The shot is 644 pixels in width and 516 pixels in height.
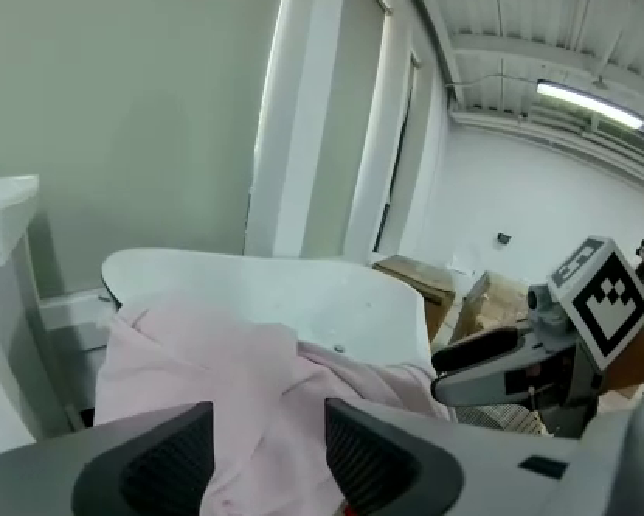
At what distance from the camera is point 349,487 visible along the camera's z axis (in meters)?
0.066

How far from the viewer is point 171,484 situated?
46 millimetres

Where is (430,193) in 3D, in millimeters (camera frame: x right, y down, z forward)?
(1465, -873, 3103)

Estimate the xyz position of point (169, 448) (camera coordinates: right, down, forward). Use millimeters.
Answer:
(-46, 60, 49)

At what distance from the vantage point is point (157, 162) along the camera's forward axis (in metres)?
0.646

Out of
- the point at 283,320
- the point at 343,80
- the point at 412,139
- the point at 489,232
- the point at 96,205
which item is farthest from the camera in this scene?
the point at 489,232

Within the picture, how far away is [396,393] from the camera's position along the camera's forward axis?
8.73 inches

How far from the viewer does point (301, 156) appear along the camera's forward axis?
3.246 ft

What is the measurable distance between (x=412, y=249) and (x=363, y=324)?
2.088 m

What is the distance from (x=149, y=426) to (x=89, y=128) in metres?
0.836

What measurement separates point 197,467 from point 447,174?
158.83 inches

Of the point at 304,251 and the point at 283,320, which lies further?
the point at 304,251

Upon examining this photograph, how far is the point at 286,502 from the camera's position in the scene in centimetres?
11.1

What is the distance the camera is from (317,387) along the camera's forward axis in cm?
17.4

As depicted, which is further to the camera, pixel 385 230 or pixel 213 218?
pixel 385 230

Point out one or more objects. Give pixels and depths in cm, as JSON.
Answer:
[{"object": "cloth", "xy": [231, 386], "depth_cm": 14.3}]

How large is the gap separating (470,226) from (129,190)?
3.867m

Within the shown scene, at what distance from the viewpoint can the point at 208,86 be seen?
0.715 meters
